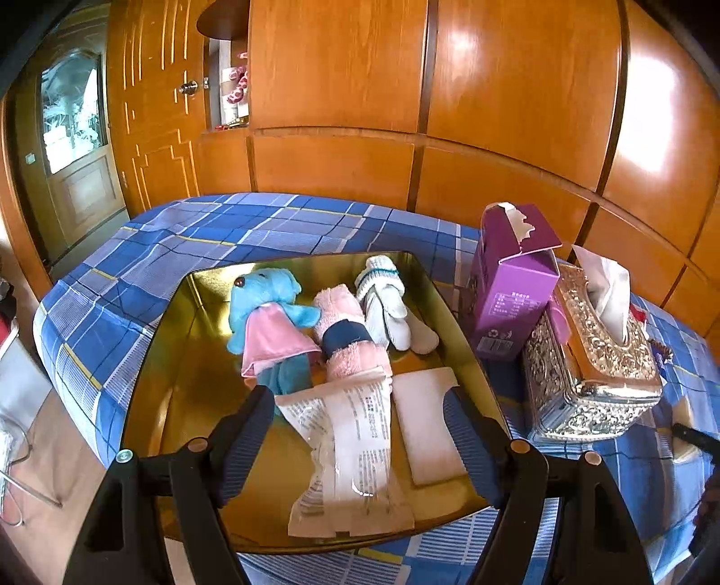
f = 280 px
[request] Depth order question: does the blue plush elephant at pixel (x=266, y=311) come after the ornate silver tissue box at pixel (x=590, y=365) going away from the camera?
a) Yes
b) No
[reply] a) Yes
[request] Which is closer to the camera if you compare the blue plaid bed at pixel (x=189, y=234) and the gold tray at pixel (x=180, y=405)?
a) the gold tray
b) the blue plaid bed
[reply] a) the gold tray
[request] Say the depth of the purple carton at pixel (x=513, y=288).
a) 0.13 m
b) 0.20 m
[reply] b) 0.20 m
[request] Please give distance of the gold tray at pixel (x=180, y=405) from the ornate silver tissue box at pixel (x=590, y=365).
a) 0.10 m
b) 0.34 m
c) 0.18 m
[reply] b) 0.34 m
